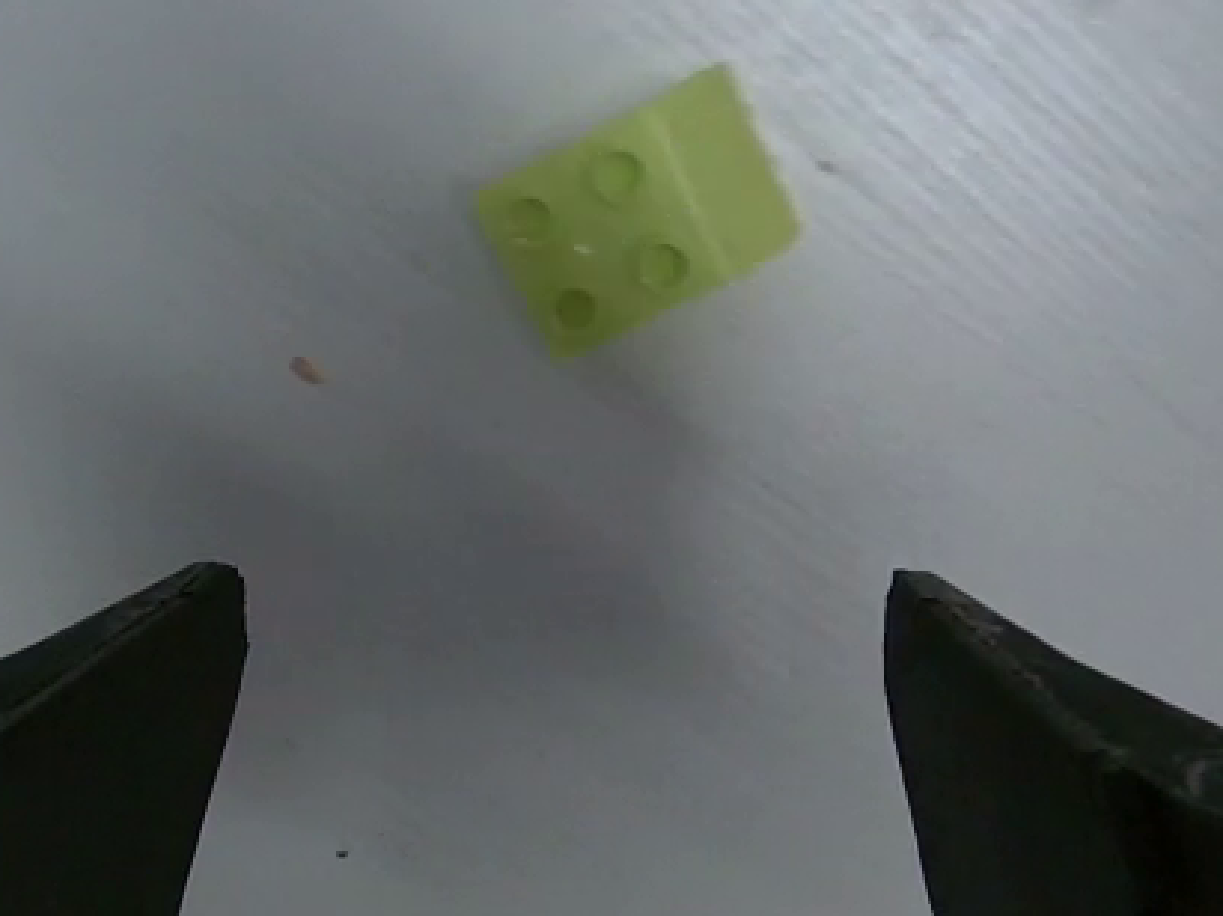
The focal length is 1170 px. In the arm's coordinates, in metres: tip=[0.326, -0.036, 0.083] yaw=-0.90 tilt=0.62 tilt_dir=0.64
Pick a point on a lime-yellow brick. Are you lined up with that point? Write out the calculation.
Lime-yellow brick: at (638, 251)
Spot straight below the gripper: (566, 451)
Offset right in the image ~ 0.013 m
Offset up in the image ~ 0.038 m
Image right, in the arm's axes = (cos(yaw), sin(yaw)) = (cos(-0.90), sin(-0.90)) = (0.622, -0.783)
Image up, in the arm's axes = (-sin(yaw), cos(yaw)) = (0.783, 0.622)
Move = offset right * image right + offset up * image up = 0.013 * (0.622, -0.783) + 0.038 * (0.783, 0.622) = (0.038, 0.013) m
New position = tip + move = (0.326, -0.036) + (0.038, 0.013) = (0.364, -0.023) m
Distance to move = sqrt(0.038**2 + 0.013**2) = 0.040 m
Lined up (within 0.02 m)? 0.040 >= 0.02, so no
